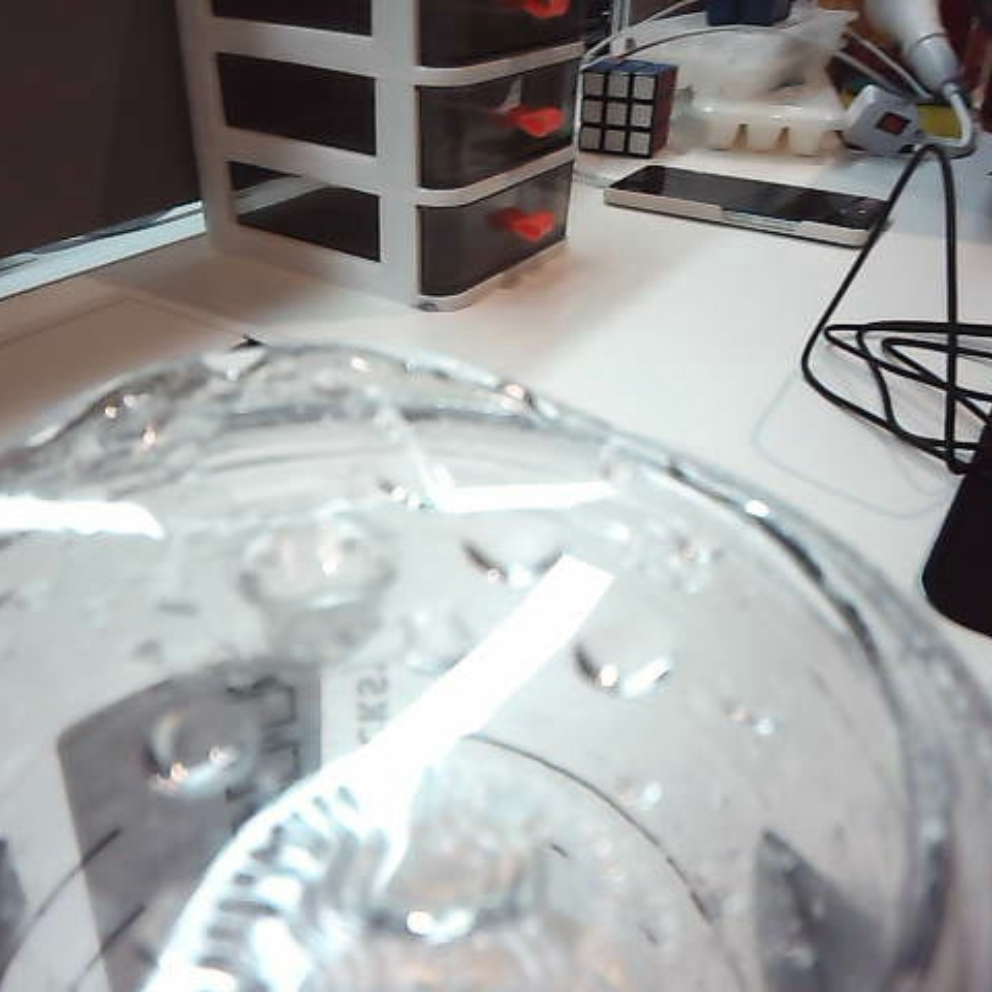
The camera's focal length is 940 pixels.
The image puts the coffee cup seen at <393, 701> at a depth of 23.8cm.
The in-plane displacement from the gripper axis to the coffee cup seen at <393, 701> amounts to 1.2cm left and 8.1cm down.
